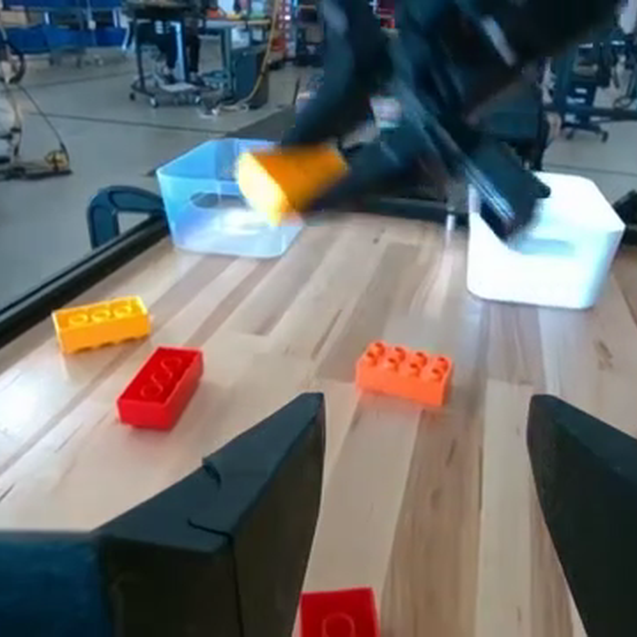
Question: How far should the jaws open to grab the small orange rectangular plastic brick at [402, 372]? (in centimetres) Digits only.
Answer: 3.5

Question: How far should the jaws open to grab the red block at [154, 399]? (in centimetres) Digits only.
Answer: 3.9

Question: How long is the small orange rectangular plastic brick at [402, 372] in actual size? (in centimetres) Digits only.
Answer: 6.4

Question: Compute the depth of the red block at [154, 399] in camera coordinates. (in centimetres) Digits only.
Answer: 35.4

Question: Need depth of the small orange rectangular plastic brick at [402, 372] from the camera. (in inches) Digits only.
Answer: 15.8

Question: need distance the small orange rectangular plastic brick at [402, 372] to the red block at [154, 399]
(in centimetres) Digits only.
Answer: 16.3

